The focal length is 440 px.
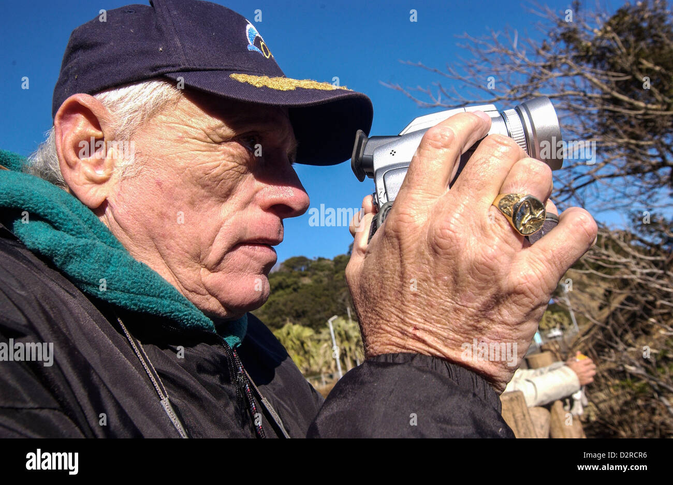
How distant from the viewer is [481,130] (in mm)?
1260

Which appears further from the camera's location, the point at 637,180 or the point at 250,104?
the point at 637,180

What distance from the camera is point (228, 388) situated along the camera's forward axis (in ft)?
4.49

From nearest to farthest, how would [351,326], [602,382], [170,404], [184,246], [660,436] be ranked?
[170,404] < [184,246] < [660,436] < [602,382] < [351,326]

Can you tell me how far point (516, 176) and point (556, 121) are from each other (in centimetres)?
49

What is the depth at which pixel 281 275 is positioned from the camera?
33625mm

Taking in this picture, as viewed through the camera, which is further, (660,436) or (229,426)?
(660,436)

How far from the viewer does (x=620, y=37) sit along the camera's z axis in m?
5.81

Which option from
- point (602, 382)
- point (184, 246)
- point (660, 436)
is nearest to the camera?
point (184, 246)

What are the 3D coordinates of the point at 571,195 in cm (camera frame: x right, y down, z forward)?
(258, -52, 485)

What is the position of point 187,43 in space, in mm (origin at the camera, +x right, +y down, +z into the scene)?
(-485, -649, 1438)

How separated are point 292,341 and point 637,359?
653 inches

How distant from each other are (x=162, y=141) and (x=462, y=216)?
0.95 metres

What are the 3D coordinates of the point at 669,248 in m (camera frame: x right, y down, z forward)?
(3.71, 0.07, 4.92)

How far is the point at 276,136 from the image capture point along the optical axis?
160 cm

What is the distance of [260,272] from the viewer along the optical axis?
1.57 m

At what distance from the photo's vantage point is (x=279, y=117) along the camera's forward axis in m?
1.60

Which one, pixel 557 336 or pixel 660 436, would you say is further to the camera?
pixel 557 336

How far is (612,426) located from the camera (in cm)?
564

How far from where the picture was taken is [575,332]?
636cm

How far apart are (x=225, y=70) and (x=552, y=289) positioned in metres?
1.20

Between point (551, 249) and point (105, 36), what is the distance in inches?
59.0

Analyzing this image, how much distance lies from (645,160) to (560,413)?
3166mm
